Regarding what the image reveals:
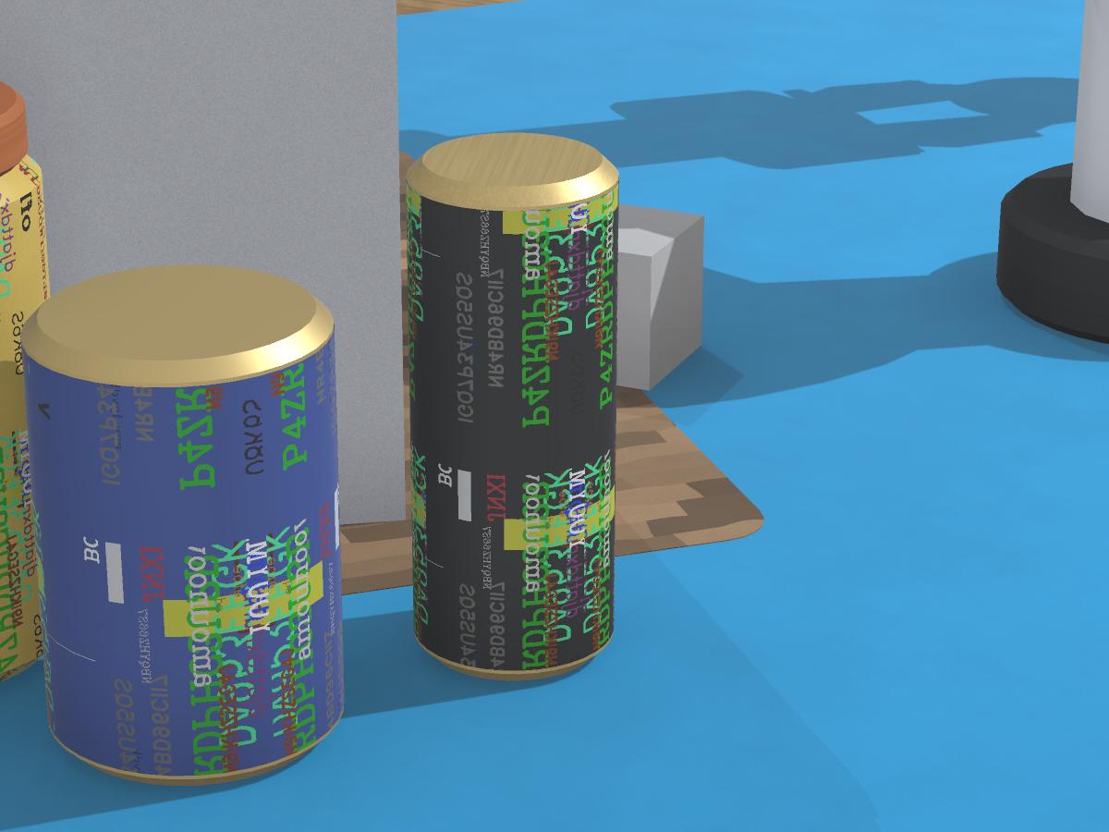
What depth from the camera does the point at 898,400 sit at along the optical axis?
36.73 inches

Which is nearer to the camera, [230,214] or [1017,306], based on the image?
[230,214]

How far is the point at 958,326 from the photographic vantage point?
3.267 feet

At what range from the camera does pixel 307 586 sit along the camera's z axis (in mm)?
694

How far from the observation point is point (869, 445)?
0.899 m

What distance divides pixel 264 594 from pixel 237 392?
0.053m

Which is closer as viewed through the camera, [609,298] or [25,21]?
[609,298]

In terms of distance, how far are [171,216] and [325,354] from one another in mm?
132

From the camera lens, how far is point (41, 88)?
77.8 centimetres

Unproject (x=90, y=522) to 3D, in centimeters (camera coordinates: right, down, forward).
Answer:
(-10.8, 2.5, 67.5)

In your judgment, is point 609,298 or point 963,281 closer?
point 609,298

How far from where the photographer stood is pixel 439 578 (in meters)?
0.745

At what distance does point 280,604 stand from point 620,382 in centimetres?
27.4

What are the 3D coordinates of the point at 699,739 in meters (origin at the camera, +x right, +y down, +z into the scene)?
(0.036, 0.080, 0.723)

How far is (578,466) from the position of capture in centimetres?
73.1

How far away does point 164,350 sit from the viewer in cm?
66.5

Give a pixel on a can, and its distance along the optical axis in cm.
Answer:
[513, 402], 71.8 cm

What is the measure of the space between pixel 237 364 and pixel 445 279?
0.071m
